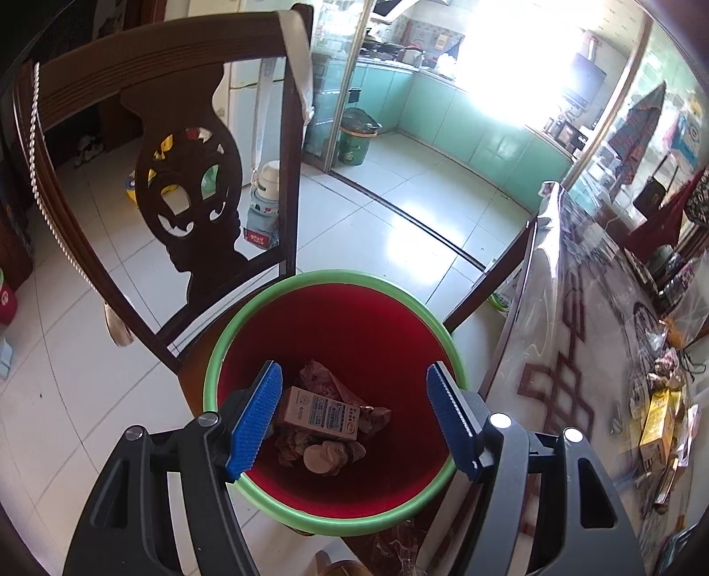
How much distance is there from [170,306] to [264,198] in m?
0.739

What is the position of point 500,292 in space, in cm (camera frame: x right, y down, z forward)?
(73.4, -3.2, 123.5)

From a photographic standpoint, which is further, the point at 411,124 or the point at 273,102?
the point at 411,124

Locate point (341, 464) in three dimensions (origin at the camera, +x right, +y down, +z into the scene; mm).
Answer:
(-18, 229, 326)

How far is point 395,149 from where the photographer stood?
2.139 metres

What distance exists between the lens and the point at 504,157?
6.639 ft

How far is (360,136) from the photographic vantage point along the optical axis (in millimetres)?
1588

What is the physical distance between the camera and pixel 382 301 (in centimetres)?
29.4

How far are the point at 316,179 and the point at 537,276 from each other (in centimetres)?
154.2

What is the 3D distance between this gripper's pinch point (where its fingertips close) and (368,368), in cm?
23.8

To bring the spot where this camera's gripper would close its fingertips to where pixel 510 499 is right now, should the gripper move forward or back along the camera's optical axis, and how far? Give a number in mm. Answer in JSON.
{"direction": "back", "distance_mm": 88}

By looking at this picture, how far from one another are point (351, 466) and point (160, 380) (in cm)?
76.4

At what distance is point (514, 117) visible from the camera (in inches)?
67.84

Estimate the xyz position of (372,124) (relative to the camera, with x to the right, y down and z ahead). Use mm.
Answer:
(115, -1190, 1593)

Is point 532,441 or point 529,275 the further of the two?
point 529,275

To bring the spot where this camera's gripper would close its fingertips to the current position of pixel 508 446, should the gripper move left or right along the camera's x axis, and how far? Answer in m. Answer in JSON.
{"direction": "right", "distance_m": 0.043}

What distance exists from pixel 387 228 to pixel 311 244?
17.76 inches

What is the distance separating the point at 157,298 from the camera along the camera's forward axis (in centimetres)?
90.7

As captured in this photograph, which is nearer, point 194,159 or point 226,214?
point 194,159

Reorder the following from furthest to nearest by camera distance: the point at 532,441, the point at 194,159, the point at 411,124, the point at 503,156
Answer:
the point at 411,124 > the point at 503,156 > the point at 194,159 > the point at 532,441

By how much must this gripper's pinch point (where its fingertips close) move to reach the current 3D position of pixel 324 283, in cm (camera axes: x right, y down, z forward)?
(-3.1, -5.0, 14.9)

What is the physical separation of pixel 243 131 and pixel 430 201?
4.128 feet

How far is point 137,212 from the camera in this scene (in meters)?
1.132

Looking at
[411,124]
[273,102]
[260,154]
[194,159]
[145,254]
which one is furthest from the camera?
[411,124]

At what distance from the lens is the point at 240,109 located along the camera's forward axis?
3.265 ft

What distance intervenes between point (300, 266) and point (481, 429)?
1146mm

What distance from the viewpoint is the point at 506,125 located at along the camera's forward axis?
5.962 feet
